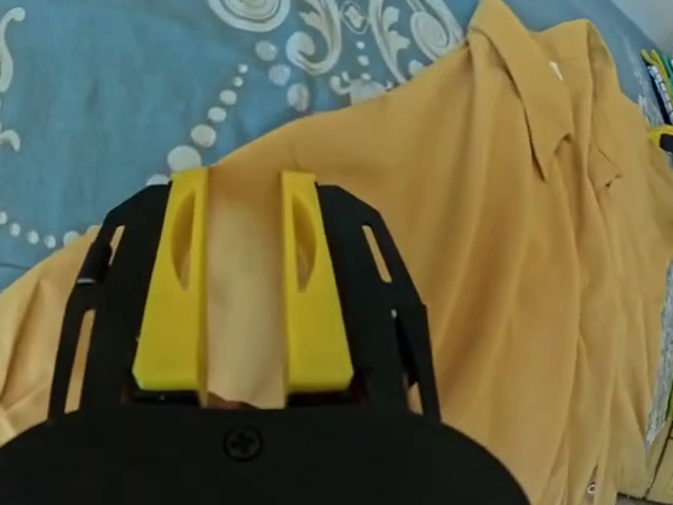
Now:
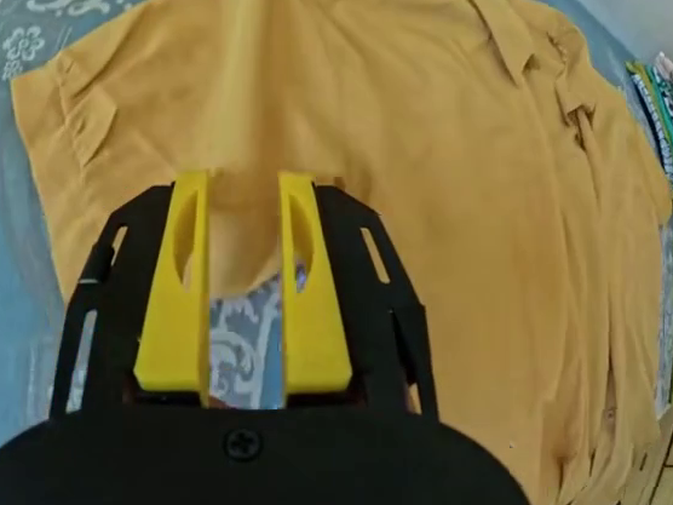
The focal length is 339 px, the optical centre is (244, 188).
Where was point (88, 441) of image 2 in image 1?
on the gripper
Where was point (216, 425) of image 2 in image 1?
on the gripper
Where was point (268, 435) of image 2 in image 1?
on the gripper
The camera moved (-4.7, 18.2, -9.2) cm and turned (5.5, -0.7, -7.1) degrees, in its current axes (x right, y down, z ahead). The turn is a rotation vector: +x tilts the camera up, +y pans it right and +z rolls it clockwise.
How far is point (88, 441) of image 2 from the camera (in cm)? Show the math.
In image 1: it moves with the camera, so can't triangulate
Estimated depth ≈ 4.5 cm
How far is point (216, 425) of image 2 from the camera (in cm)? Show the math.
In image 1: it moves with the camera, so can't triangulate
Estimated depth ≈ 5.0 cm
